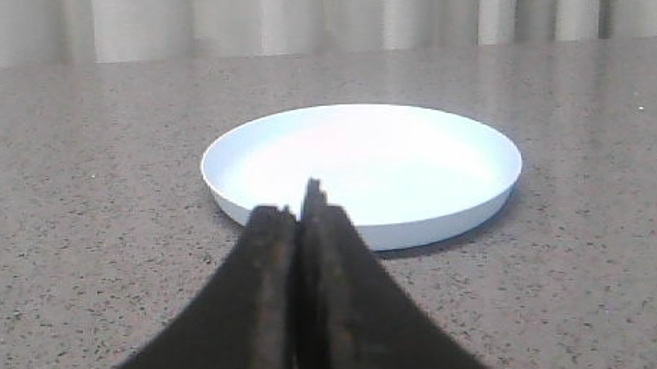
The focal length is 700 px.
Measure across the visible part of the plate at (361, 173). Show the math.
Real span ≈ 17.5 cm
Edge pixels: (202, 178), (518, 178)
Span in pixels = 518 − 202 = 316 px
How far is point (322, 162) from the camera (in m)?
0.456
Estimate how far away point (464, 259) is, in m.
0.335
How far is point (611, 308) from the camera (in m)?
0.290
